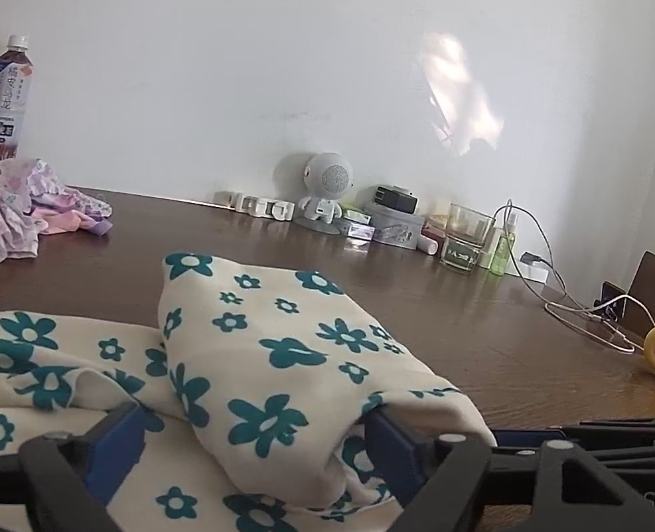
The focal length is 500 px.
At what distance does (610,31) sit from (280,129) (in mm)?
1063

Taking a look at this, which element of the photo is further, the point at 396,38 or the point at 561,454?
the point at 396,38

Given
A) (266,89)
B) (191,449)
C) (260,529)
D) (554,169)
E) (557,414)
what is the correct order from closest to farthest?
(260,529)
(191,449)
(557,414)
(266,89)
(554,169)

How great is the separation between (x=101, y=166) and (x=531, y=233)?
94.9 cm

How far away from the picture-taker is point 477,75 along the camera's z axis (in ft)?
3.168

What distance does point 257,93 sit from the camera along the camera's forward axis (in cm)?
77.2

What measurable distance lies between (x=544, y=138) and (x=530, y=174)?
101 millimetres

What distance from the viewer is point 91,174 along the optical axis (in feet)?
2.251

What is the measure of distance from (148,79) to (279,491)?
0.693 m

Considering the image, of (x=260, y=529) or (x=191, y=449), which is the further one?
(x=191, y=449)

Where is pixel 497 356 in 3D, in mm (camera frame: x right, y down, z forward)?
(166, 84, 453)

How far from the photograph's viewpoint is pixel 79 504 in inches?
2.57

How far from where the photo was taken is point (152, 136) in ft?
2.346

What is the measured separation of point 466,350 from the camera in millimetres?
440

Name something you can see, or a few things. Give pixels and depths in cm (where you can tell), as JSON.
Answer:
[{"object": "brown table", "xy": [454, 320], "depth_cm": 53.0}, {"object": "bottle", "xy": [7, 101], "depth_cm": 53.3}, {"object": "glass", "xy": [469, 235]}]

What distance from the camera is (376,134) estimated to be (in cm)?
90.0

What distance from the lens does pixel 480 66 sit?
0.961 metres

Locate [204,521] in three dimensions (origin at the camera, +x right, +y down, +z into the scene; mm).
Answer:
(-39, 85, 146)
